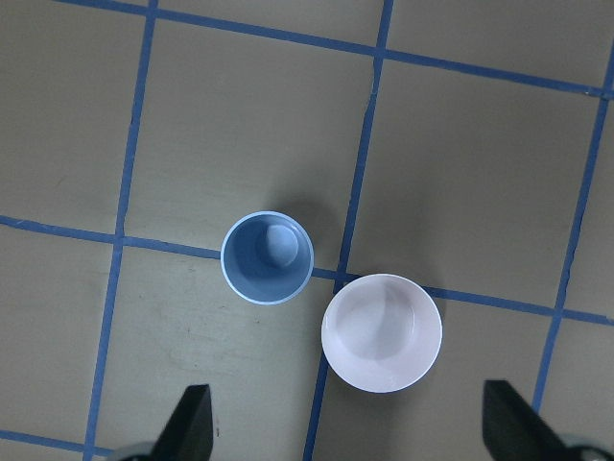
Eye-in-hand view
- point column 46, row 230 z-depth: 47 cm.
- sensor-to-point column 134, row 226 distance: 47 cm.
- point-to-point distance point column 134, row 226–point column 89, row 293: 9 cm.
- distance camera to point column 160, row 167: 47 cm.
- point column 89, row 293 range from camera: 48 cm.
